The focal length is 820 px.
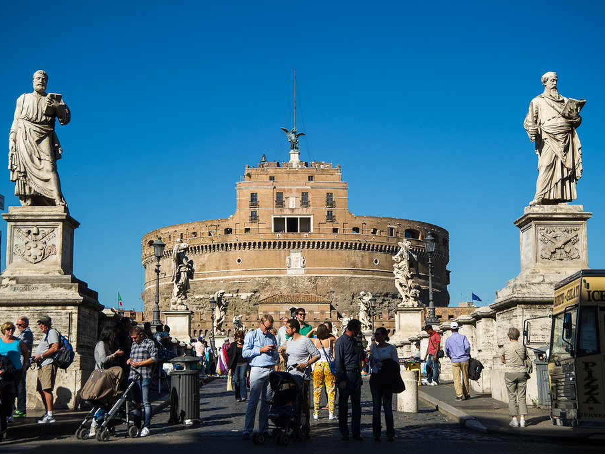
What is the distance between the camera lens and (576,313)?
870 centimetres

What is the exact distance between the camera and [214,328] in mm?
40185

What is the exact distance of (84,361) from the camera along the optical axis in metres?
10.9

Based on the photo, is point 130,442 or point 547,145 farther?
point 547,145

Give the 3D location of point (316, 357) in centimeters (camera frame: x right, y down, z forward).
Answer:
(18, 165, 1031)

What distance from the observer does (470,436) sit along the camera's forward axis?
971 cm

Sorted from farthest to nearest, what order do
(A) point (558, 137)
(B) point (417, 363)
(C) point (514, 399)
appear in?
(B) point (417, 363), (A) point (558, 137), (C) point (514, 399)

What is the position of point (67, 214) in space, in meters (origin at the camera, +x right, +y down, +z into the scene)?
(-3.20, -0.17, 11.13)

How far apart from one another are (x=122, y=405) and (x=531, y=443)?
15.4ft

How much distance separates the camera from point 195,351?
24006 millimetres

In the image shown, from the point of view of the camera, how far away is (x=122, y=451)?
27.2 ft

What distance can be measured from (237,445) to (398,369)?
2.22m

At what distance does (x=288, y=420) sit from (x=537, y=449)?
2690 millimetres

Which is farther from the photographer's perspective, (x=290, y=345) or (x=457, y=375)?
(x=457, y=375)

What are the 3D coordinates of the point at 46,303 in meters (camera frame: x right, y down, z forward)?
(-3.35, 1.00, 10.70)

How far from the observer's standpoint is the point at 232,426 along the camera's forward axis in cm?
1084

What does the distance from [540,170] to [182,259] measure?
54.2 ft

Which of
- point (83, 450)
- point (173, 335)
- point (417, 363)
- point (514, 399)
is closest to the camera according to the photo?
point (83, 450)

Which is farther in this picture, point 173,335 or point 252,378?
point 173,335

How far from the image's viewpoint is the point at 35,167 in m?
11.3

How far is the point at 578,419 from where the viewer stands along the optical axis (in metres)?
8.56

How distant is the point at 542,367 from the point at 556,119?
365 centimetres

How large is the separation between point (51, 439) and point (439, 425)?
4.95 metres
